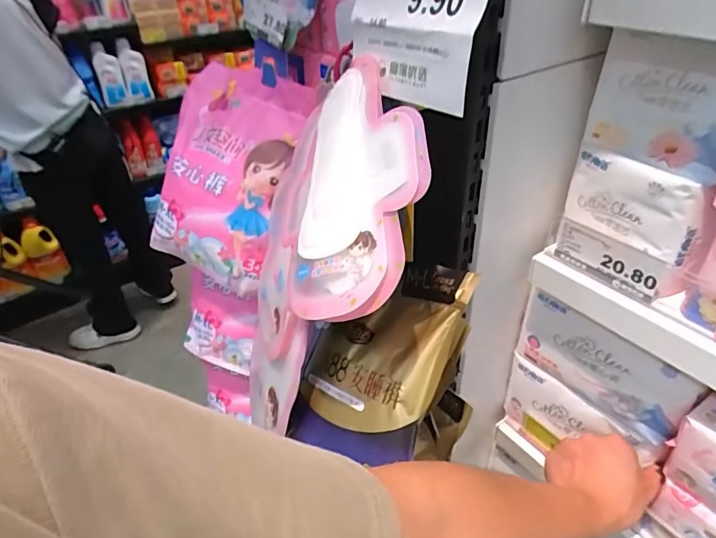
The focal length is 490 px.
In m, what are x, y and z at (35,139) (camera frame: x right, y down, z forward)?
(-0.855, -0.344, 1.303)

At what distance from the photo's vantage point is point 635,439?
1.537 ft

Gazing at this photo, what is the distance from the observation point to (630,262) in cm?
39.3

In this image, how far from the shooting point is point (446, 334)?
39.8 cm

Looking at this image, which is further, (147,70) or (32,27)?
(147,70)

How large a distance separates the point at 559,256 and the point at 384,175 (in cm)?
19.9

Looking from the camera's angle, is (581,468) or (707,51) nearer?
(707,51)

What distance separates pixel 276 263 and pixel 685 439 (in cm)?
40.1

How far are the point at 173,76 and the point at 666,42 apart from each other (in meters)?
1.624

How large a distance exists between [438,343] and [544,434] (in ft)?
0.833

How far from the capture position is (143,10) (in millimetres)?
1476

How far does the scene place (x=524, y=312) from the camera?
0.518m

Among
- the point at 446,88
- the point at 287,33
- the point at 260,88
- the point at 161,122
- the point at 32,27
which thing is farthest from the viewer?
the point at 161,122

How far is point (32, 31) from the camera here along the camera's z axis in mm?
1248

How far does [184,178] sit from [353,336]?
0.286 meters

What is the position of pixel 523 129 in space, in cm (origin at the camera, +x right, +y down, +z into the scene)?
(12.9, -10.9, 38.2)

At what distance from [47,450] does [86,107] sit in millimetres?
1522

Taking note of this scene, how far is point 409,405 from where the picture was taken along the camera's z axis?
0.401m

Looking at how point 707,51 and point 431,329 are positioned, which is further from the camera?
point 431,329

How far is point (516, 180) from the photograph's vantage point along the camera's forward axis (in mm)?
427

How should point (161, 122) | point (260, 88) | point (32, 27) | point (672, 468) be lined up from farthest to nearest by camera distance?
point (161, 122), point (32, 27), point (260, 88), point (672, 468)

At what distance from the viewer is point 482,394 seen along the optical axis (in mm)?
597

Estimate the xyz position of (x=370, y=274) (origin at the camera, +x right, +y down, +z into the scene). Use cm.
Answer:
(0.8, 0.4, 33.9)
